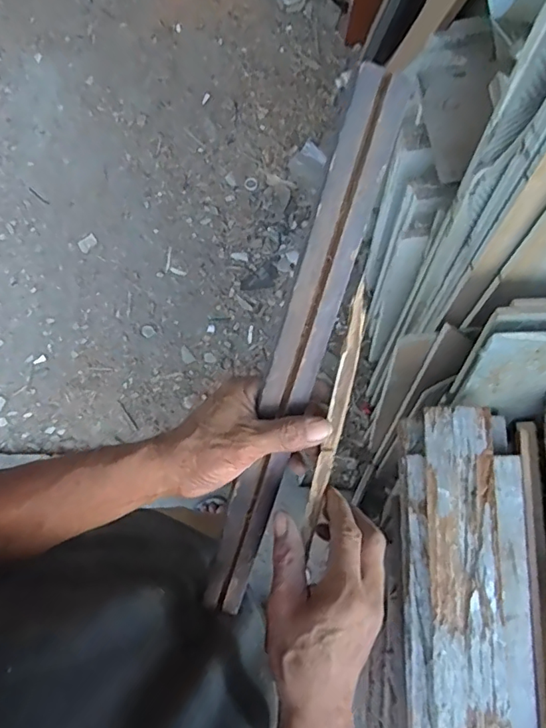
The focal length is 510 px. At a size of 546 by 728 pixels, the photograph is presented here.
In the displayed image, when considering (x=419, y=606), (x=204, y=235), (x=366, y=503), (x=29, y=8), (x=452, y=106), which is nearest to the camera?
(x=419, y=606)

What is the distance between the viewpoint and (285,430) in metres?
0.38

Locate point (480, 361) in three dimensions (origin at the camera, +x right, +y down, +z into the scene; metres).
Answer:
(0.284, -0.003, 0.700)

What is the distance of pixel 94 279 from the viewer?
1.47 m

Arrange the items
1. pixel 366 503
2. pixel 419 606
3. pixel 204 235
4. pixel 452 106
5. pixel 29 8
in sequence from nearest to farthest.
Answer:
pixel 419 606 → pixel 452 106 → pixel 366 503 → pixel 204 235 → pixel 29 8

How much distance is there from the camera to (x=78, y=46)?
5.439ft

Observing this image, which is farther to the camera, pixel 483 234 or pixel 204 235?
pixel 204 235

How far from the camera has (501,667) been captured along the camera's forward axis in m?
0.64

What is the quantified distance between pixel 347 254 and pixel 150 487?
0.23 m

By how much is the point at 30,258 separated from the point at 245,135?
750 millimetres

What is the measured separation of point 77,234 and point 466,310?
115.1 cm

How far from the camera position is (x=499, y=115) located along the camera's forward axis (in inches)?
25.36

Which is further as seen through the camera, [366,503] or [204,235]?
[204,235]

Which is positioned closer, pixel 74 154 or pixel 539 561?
pixel 539 561

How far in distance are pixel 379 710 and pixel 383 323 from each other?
0.79 metres

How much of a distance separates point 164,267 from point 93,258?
0.21m

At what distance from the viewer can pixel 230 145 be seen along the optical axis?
1589 mm

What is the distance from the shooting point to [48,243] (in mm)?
1491

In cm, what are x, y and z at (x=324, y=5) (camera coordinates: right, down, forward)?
(17.4, -121.3, 172.8)

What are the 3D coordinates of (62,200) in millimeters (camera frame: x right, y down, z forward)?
(-629, -490, 1526)

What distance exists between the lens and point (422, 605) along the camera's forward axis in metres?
0.71

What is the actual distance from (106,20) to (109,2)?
80mm

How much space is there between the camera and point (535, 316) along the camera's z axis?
691mm
